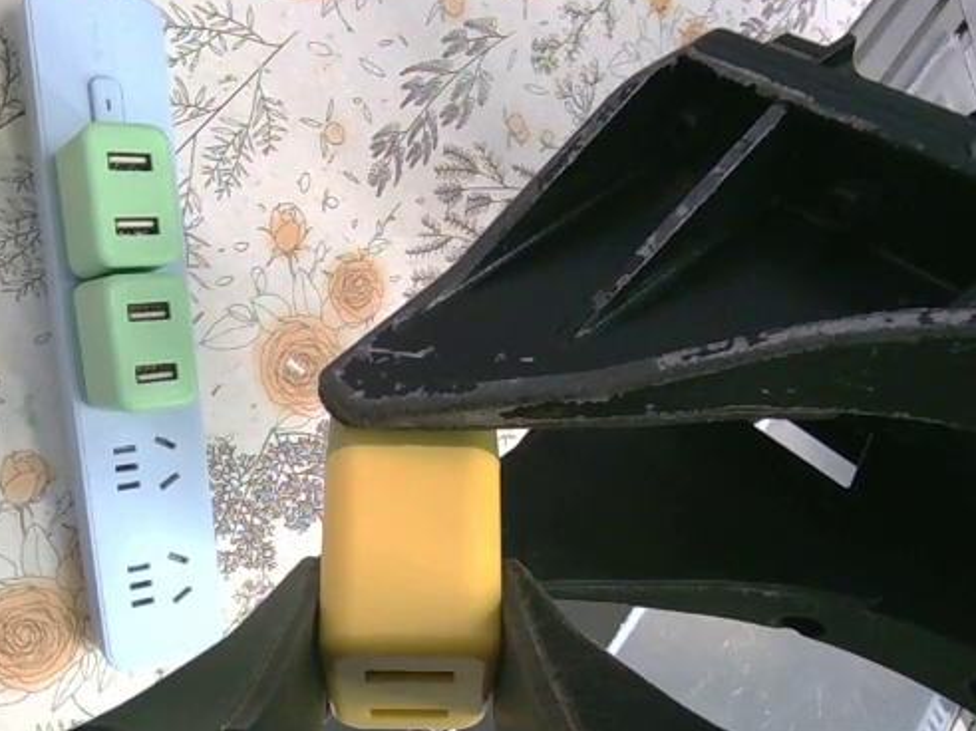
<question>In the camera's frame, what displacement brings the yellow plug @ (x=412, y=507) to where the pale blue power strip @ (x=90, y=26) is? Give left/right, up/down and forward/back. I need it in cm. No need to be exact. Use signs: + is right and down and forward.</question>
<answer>(-11, -15, +15)</answer>
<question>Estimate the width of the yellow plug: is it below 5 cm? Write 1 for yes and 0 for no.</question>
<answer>1</answer>
